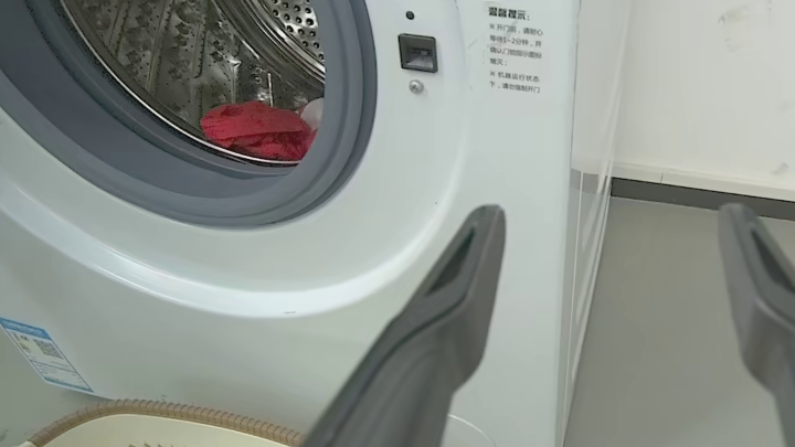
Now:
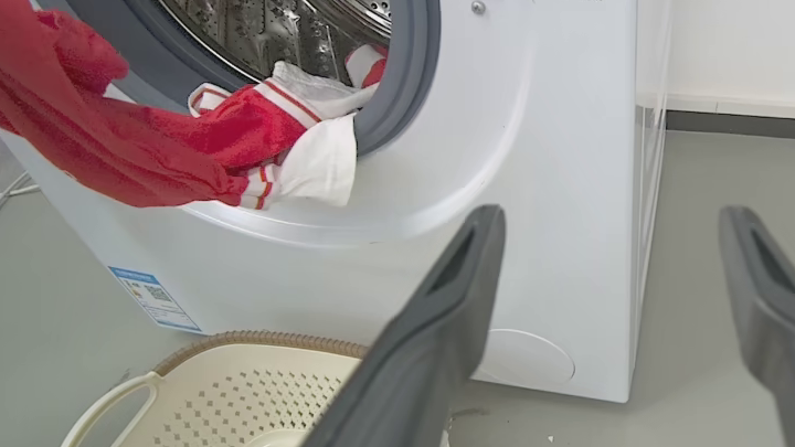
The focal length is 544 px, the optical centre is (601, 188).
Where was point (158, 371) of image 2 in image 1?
[35, 441]
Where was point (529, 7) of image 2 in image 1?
[466, 92]
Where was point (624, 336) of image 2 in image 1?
[551, 420]
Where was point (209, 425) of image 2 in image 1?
out of view
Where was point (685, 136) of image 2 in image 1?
[629, 204]
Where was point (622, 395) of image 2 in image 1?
out of view
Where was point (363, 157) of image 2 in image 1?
[288, 221]
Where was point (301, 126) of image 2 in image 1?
moved
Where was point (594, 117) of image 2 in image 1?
[528, 202]
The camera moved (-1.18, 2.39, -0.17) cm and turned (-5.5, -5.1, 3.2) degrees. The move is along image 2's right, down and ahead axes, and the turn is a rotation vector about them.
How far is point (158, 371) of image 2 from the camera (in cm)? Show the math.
Same point in image 1: (35, 441)
Lens distortion: too large to triangulate
Estimated depth ≈ 49.1 cm
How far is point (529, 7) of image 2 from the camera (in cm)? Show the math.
Same point in image 1: (466, 92)
Lens distortion: small
With the camera's turn undone = (466, 92) rotated by (5.5, 5.1, -3.2) degrees = (508, 46)
Shift in y = 46 − 7 = 39 px
Pixels from centre = 46 − 188 = -142 px
Depth = (focal length × move down − pixels from centre × move ahead) ÷ shift = (544 × 2.39 − (-142) × (-0.17)) ÷ 39 = (1300.16 − 24.14) ÷ 39 = 1276.02 ÷ 39 = 32.7 cm
